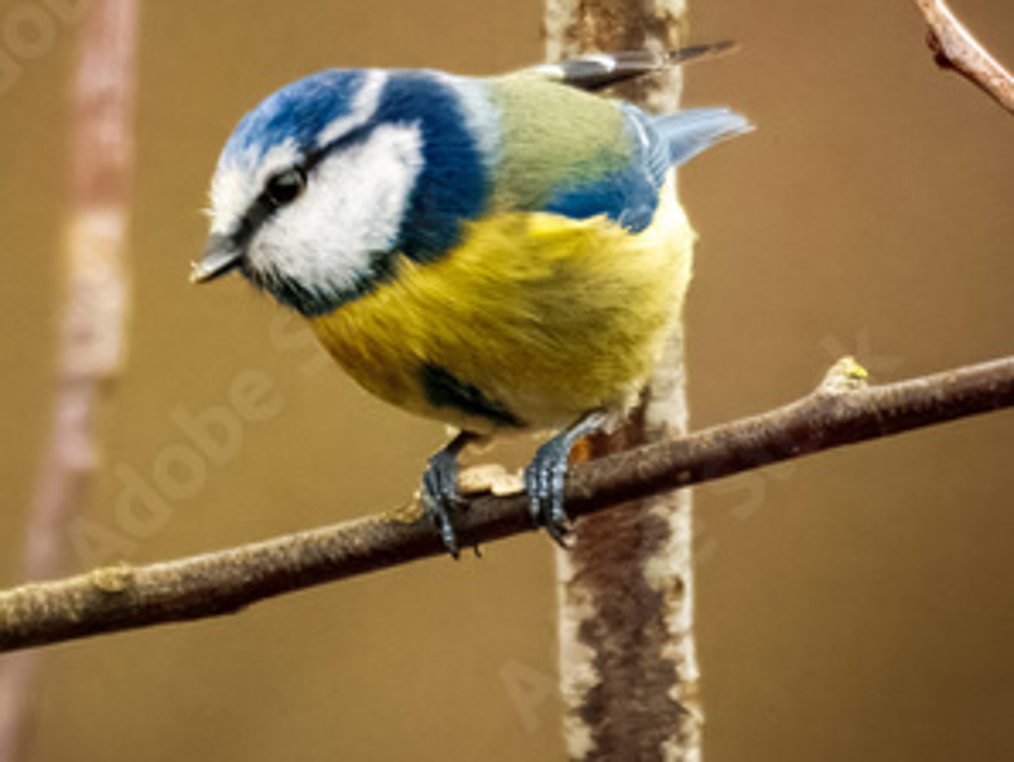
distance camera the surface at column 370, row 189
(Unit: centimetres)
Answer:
46.2 cm.
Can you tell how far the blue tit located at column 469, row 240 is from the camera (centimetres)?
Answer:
46.5 cm.
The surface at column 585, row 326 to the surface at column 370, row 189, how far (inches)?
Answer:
1.6 in.
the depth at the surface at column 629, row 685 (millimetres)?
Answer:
444 mm.
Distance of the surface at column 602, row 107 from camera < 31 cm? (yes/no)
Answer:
No.
